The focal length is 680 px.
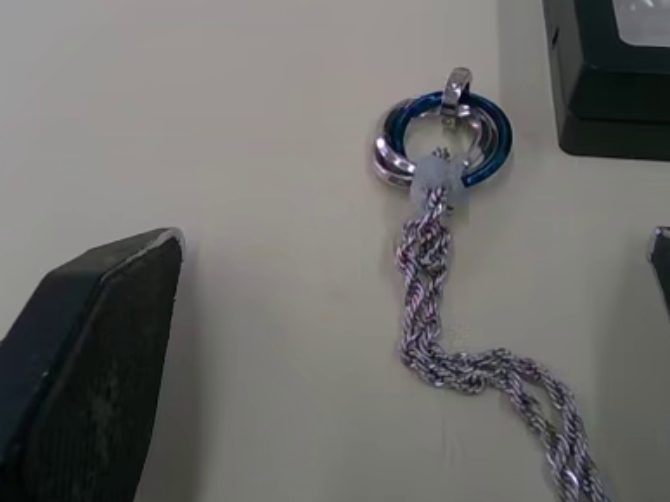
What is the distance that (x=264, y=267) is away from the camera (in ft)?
0.363

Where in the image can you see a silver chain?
(470, 374)

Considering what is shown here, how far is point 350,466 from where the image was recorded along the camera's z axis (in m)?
0.095

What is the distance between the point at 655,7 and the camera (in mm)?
126

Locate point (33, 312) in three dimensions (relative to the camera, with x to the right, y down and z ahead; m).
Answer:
(-0.030, 0.006, 0.070)

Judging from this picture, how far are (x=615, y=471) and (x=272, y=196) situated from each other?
0.220 ft

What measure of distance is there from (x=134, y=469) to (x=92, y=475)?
0.060ft

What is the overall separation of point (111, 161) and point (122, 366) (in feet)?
0.192

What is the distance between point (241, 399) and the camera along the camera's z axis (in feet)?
0.328

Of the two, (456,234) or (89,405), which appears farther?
(456,234)

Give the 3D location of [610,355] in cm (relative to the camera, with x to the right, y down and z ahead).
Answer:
(4.0, 1.5, 10.0)

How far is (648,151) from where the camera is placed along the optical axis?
0.374ft

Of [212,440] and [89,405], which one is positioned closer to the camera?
[89,405]

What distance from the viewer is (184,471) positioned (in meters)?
0.094

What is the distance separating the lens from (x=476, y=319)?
4.08 inches

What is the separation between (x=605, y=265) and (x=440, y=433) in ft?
0.124

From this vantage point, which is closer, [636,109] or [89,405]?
[89,405]

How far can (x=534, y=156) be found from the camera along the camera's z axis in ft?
0.388
